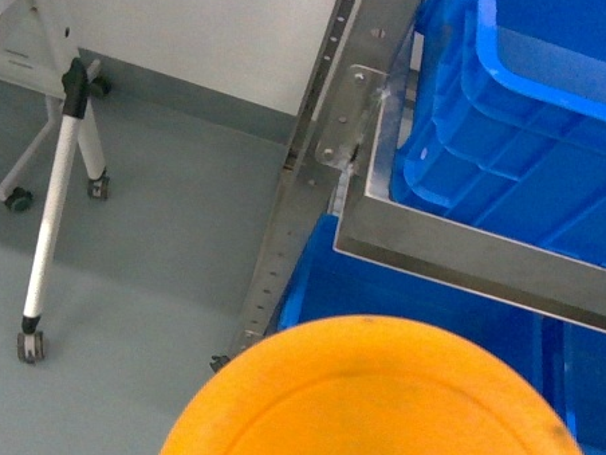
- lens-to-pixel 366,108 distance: 21.7 inches
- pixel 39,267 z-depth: 38.0 inches
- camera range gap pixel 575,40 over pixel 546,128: 10.4 inches
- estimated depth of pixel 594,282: 19.5 inches
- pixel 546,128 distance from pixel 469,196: 3.4 inches
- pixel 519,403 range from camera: 3.7 inches
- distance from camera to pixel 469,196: 17.7 inches
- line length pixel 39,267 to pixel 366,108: 28.2 inches
